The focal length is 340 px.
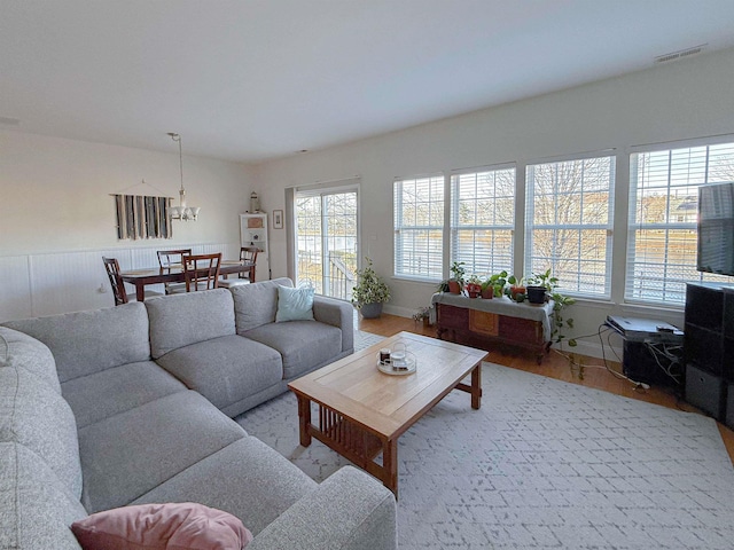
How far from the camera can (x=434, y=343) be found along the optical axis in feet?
8.69

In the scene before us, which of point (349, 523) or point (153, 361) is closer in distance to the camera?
point (349, 523)

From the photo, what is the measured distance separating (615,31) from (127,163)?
629 cm

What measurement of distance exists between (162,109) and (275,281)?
2381mm

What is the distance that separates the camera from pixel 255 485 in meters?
1.18

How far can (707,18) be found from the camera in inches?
90.5

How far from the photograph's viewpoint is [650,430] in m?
2.23

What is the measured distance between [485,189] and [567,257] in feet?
3.91

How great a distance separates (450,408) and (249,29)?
3.00 m

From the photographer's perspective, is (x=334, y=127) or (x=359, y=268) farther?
(x=359, y=268)

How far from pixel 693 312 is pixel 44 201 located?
7.29 m

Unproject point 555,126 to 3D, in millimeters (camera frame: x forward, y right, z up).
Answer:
(3531, 1946, 1532)

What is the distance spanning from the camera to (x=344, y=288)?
600cm

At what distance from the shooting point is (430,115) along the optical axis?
4137 millimetres

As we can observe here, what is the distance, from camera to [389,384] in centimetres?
198

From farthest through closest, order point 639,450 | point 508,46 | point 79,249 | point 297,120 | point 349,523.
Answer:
point 79,249 → point 297,120 → point 508,46 → point 639,450 → point 349,523

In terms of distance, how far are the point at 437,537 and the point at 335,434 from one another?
2.35ft

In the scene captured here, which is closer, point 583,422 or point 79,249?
point 583,422

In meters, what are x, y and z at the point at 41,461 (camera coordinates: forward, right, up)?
(0.85, -0.81, -0.46)

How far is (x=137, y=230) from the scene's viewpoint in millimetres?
5578

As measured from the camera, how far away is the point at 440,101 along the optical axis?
369 cm

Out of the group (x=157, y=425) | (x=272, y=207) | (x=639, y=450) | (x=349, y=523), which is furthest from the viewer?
(x=272, y=207)

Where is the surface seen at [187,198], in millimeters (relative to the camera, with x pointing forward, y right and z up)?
(6086, -3191, 1356)
